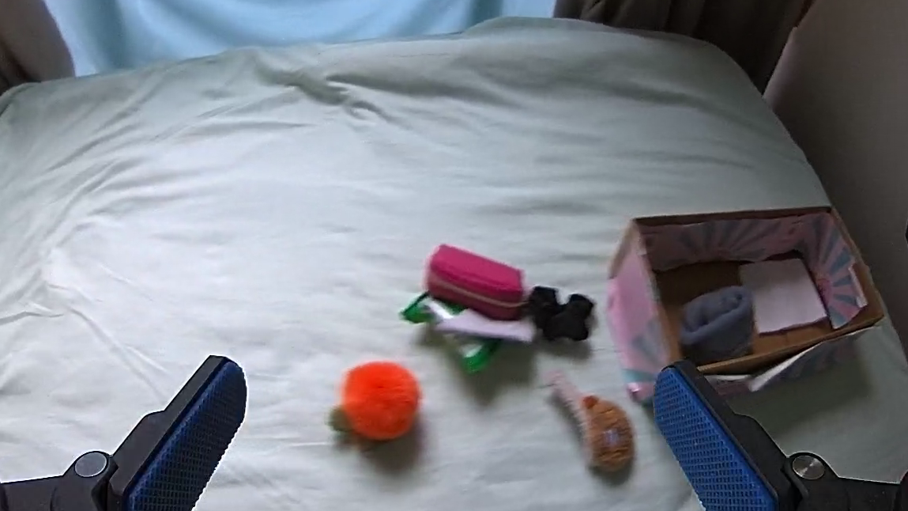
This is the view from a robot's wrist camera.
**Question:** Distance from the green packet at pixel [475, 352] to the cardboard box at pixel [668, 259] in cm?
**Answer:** roughly 25.1 cm

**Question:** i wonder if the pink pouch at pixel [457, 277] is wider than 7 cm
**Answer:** no

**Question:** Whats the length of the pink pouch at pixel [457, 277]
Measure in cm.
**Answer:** roughly 10.2 cm

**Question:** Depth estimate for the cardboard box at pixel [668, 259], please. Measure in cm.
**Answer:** roughly 52.1 cm

